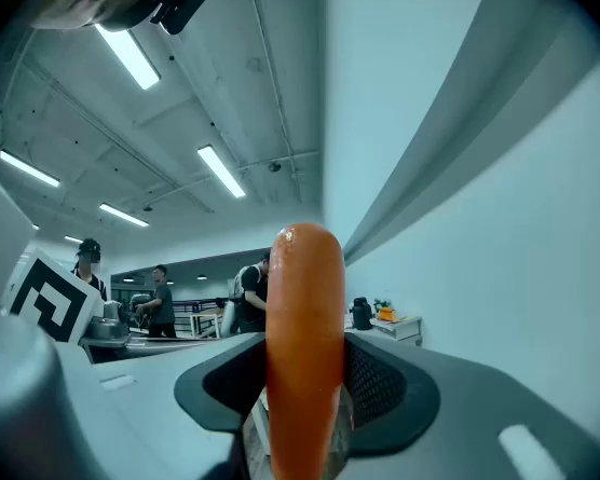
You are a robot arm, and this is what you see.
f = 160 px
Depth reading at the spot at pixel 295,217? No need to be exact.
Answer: Somewhere near 3.7 metres.
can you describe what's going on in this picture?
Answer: a gripper is holding up a smooth, rounded item in a big room with white walls and strip lights on the ceiling. a few people are standing in the background near some tables and equipment.
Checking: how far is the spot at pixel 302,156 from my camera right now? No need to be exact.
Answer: Approximately 2.4 metres.
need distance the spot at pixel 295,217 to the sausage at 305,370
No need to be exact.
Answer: That's roughly 3.7 metres.
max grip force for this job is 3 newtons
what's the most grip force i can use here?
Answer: 3 newtons
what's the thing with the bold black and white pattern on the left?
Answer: it looks like a printed visual marker, the kind used for tracking.
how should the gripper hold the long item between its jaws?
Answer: gently but firmly, without squashing it
